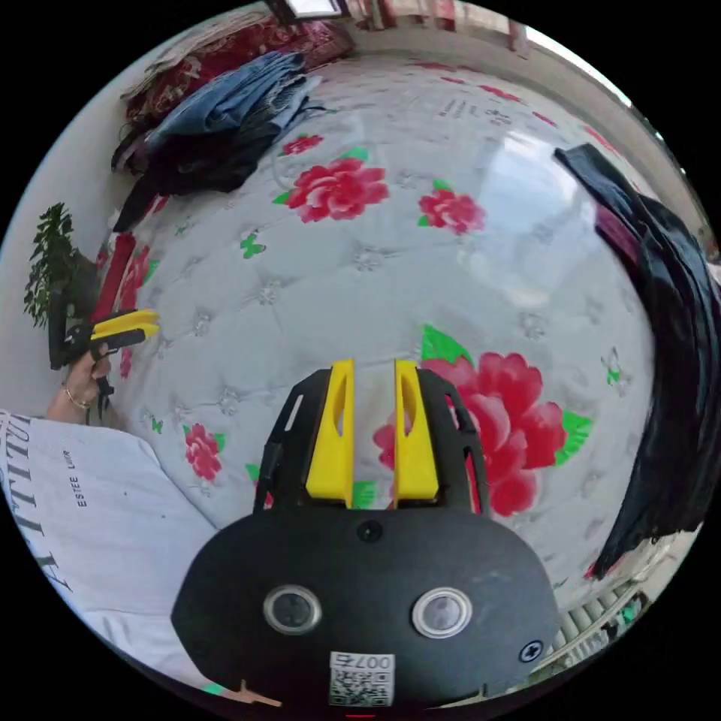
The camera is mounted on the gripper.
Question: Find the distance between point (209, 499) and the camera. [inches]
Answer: I'd estimate 8.6 in.

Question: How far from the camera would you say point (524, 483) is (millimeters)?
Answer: It's roughly 165 mm from the lens.

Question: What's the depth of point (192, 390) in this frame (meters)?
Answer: The camera is 0.232 m from point (192, 390).

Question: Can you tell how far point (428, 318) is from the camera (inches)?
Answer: The camera is 7.7 in from point (428, 318).

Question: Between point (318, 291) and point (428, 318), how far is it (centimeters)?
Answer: That's roughly 11.8 cm.

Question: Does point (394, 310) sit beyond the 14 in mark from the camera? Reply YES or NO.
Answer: NO

